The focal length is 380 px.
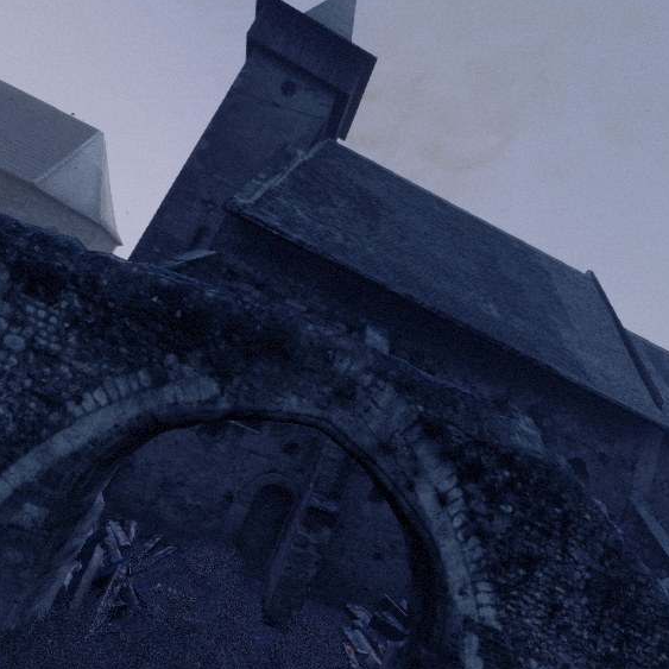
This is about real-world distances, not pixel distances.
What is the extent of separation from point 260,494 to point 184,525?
1.66m

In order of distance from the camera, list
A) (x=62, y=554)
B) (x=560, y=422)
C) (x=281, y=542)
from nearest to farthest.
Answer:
(x=62, y=554), (x=281, y=542), (x=560, y=422)

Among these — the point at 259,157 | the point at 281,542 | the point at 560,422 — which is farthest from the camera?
the point at 259,157

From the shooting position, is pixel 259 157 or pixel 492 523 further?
pixel 259 157

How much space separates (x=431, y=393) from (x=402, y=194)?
10787 millimetres

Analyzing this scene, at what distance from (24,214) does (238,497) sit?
15.8 metres

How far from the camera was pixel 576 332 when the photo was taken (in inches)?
483

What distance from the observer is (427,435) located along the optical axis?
4.86 m

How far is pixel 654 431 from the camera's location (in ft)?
35.5

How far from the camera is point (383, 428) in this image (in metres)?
4.80

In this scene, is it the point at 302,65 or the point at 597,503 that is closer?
the point at 597,503

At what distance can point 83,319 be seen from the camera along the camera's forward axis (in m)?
4.60

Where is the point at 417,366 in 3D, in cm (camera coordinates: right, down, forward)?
(212, 80, 964)

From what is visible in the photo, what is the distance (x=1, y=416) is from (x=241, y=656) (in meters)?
4.45

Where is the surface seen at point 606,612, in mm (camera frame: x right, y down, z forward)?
(3445, 3511, 4811)

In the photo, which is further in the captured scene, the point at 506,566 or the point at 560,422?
the point at 560,422

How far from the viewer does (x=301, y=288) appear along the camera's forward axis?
9294 mm

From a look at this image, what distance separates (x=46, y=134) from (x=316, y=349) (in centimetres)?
2115

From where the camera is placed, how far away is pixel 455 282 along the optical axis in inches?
440

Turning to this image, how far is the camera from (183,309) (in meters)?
4.73

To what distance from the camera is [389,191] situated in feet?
44.4

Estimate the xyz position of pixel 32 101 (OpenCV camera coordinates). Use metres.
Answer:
(-15.08, -11.67, 19.05)

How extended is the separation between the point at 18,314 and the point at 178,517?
5.52m
